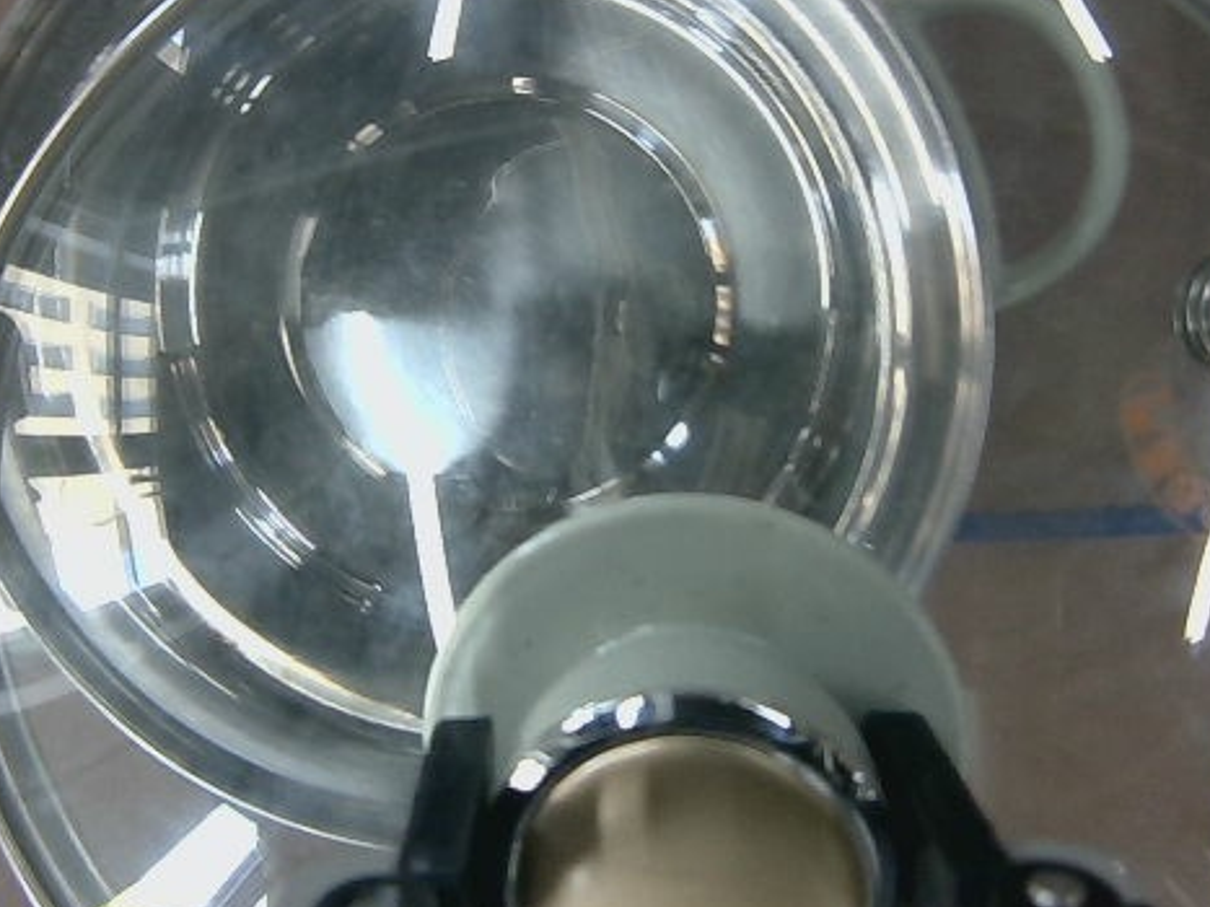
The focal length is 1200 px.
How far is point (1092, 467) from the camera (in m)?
0.385
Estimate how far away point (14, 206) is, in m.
0.199
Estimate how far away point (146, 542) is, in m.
0.244
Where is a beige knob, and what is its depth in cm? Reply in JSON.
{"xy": [680, 848], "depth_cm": 13.1}
